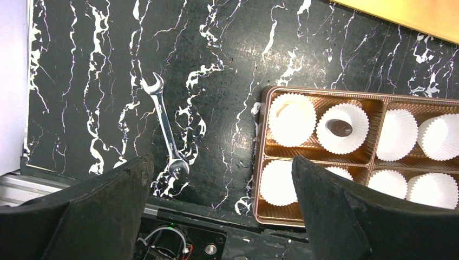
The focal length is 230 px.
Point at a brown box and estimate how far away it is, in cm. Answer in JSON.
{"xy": [360, 162], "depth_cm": 33.5}
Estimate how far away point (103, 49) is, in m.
0.35
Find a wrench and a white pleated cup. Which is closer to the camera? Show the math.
Wrench: at (177, 162), depth ≈ 38.8 cm
White pleated cup: at (399, 131), depth ≈ 33.7 cm
Compare the depths: 33.7 < 38.8
Answer: white pleated cup
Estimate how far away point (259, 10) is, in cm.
33.4
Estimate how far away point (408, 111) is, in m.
0.34
